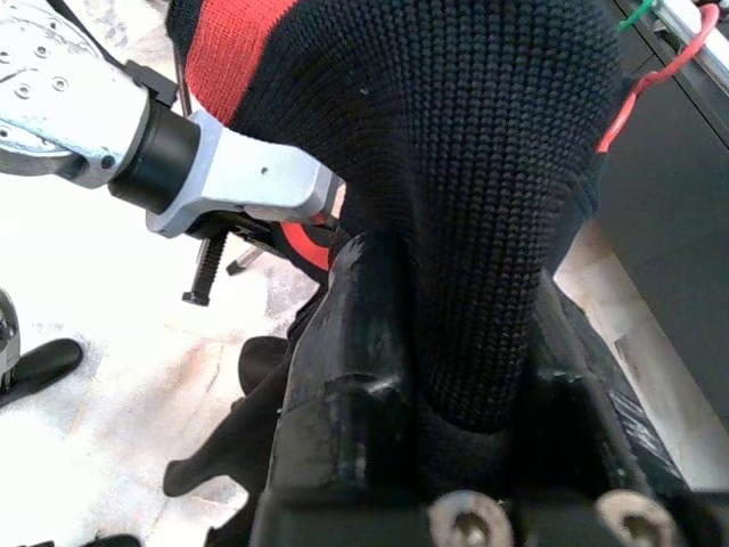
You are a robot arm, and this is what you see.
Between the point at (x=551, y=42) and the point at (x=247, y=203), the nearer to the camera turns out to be the point at (x=551, y=42).
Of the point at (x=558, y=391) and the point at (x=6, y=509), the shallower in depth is the point at (x=558, y=391).
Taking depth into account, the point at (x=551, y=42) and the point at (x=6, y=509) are 95 centimetres apart.
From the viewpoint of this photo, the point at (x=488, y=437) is 6 centimetres away.
